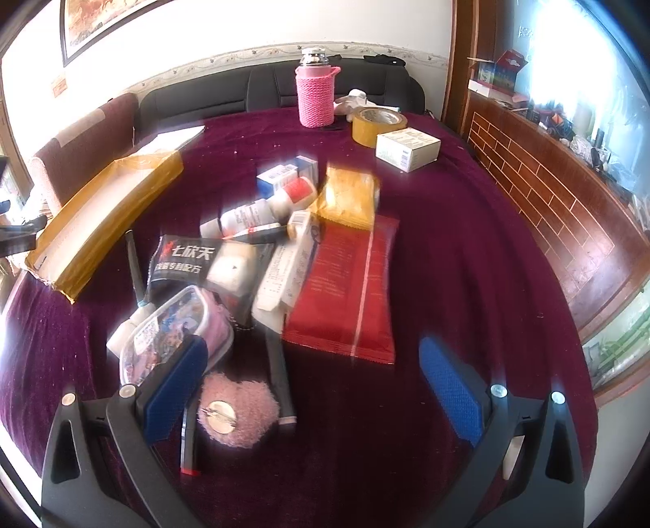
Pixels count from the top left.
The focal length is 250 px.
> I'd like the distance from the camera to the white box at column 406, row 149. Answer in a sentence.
The white box at column 406, row 149 appears at a camera distance of 12.8 inches.
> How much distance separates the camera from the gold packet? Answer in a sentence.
From the viewpoint of this photo, the gold packet is 9.1 inches away.
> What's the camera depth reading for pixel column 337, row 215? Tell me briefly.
The depth of pixel column 337, row 215 is 9.0 inches.
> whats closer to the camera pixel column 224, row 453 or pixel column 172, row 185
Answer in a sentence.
Out of pixel column 224, row 453 and pixel column 172, row 185, closest to the camera is pixel column 224, row 453.
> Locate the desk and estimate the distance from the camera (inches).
column 466, row 252, 9.4 inches
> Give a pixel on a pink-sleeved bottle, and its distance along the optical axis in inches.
column 315, row 96, 16.6 inches
